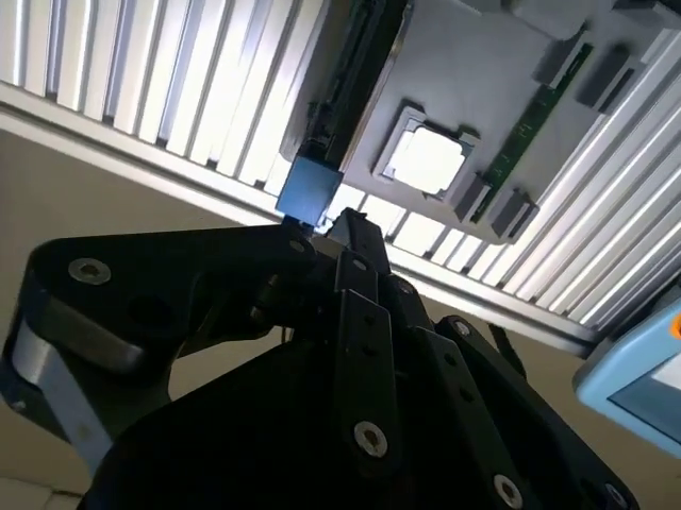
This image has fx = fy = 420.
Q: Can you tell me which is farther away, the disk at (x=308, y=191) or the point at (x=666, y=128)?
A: point at (x=666, y=128)
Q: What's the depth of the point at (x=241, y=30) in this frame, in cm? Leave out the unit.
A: 27.8
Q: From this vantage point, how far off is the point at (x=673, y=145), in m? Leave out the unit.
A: 0.318
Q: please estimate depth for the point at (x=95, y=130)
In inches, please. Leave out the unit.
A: 12.5
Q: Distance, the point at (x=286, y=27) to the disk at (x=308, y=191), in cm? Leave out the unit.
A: 16.6
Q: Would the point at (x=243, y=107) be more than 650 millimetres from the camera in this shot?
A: no
